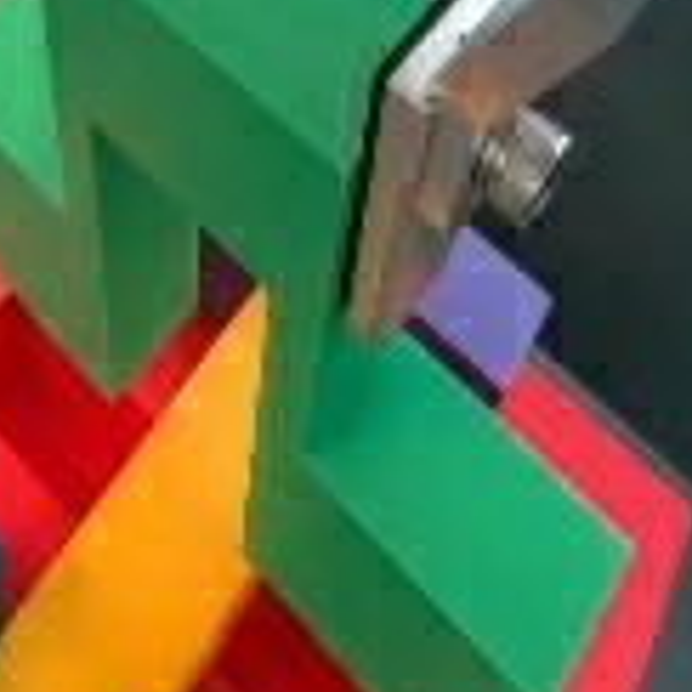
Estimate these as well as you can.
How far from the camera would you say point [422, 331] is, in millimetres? 233 millimetres.
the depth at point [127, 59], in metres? It's roughly 0.127 metres from the lens.
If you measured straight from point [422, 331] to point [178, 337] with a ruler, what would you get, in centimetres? Somewhere around 8.0 centimetres.
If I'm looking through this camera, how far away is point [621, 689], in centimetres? 26.8 centimetres.
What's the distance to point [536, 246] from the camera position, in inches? 14.6 inches from the camera.
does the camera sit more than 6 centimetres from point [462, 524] Yes
